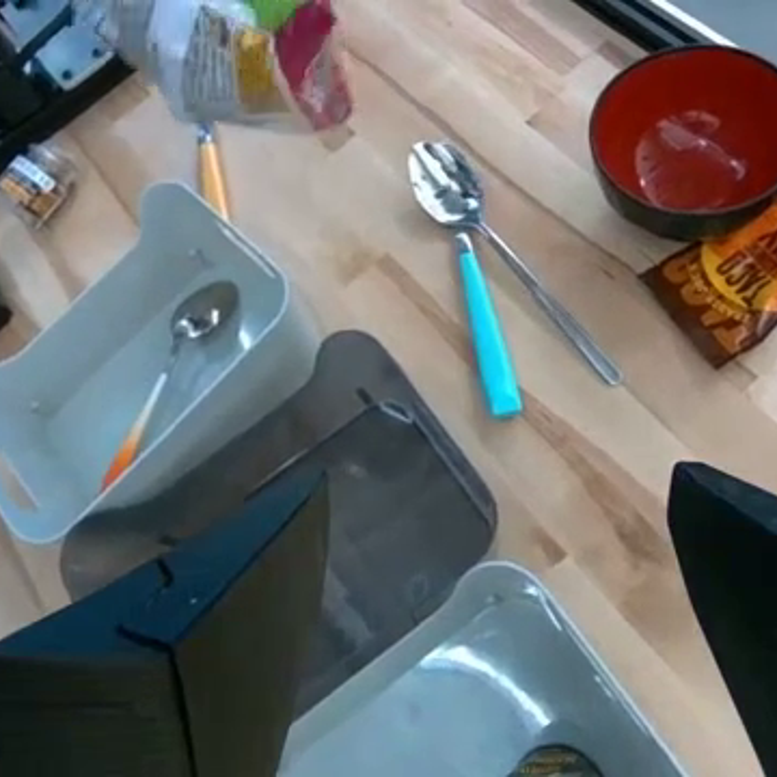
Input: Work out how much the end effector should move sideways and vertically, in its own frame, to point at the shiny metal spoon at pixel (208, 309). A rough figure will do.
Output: left 17 cm / down 6 cm
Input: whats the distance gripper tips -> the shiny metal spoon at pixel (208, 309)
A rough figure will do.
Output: ~40 cm
